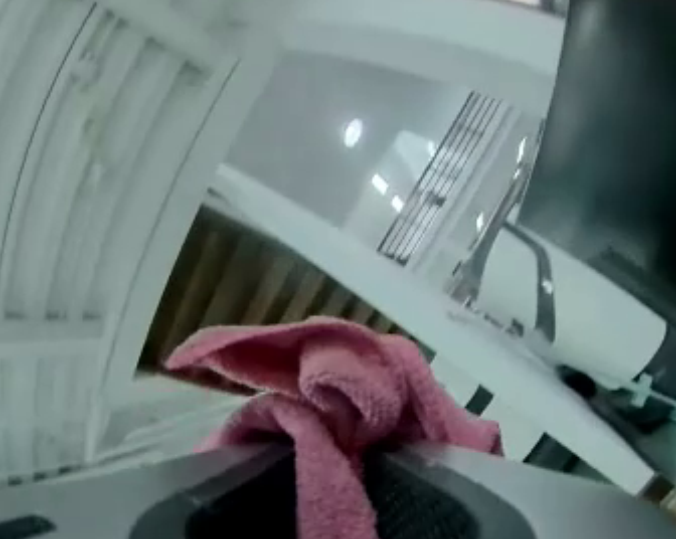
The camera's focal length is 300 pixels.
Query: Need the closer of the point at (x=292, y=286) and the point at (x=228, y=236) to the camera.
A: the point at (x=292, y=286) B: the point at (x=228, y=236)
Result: B: the point at (x=228, y=236)
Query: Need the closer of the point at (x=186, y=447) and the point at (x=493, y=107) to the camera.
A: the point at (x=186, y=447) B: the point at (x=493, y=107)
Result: A: the point at (x=186, y=447)
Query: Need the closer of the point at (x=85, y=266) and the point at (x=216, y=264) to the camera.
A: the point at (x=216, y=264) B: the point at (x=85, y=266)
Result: B: the point at (x=85, y=266)
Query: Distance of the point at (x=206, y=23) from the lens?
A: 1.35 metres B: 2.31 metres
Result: A: 1.35 metres
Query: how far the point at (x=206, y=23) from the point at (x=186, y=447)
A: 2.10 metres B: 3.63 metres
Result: B: 3.63 metres
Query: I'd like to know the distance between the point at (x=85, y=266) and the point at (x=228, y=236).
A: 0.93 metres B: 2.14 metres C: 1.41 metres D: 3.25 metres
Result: A: 0.93 metres
